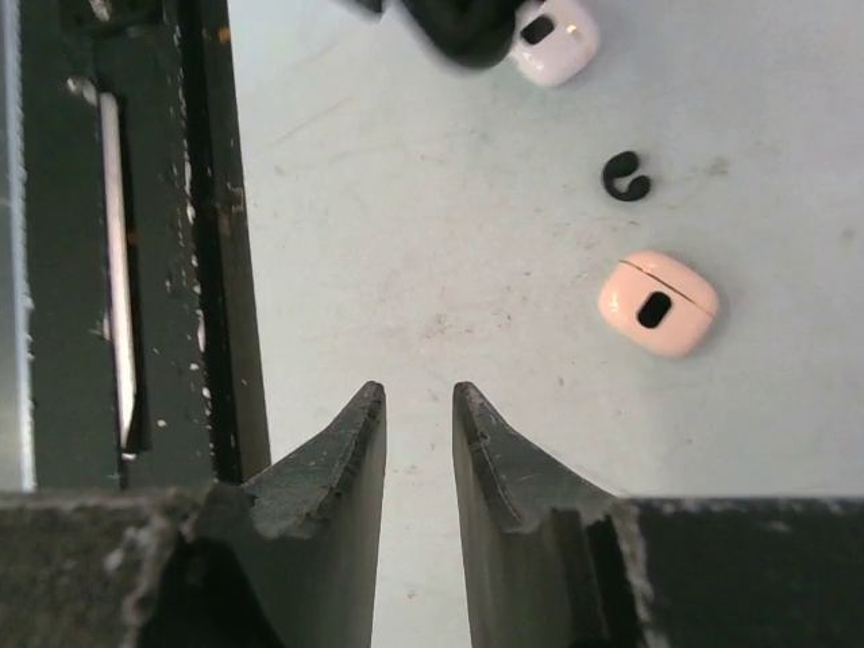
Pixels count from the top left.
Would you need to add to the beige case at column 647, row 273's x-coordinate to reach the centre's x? no
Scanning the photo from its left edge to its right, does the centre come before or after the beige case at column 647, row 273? before
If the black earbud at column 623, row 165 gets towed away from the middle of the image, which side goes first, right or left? right
